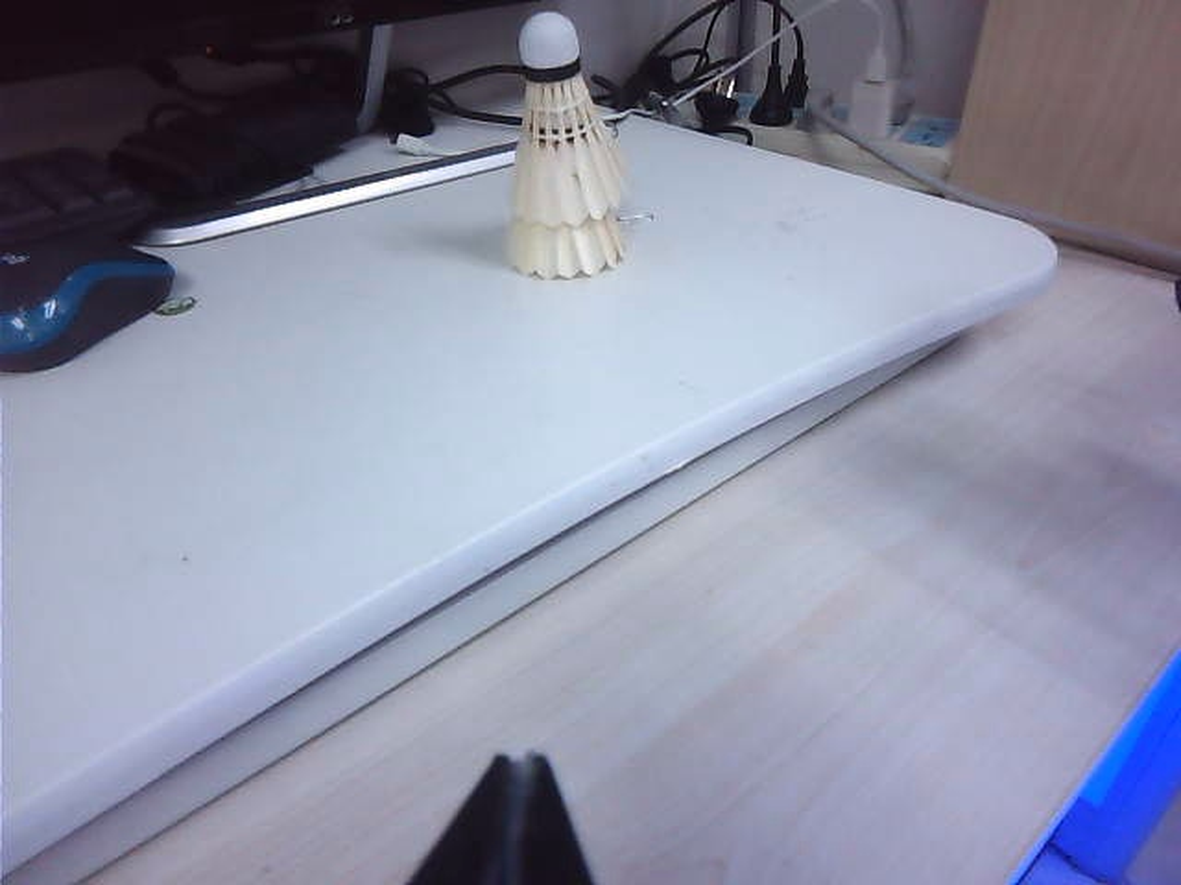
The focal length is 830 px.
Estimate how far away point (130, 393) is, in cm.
32.9
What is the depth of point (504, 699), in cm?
27.8
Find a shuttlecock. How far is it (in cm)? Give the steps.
Location: (567, 188)
Opposite edges: (519, 145), (615, 145)
Apparent size = 615 - 519 = 96 px
Physical size ≈ 4.6 cm
Distance = focal length · physical size / apparent size = 830 · 4.6 / 96 = 39.8 cm
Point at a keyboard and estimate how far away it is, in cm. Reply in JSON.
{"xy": [56, 192], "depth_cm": 43.5}
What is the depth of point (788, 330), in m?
0.364
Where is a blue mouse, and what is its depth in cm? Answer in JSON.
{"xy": [71, 290], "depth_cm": 34.2}
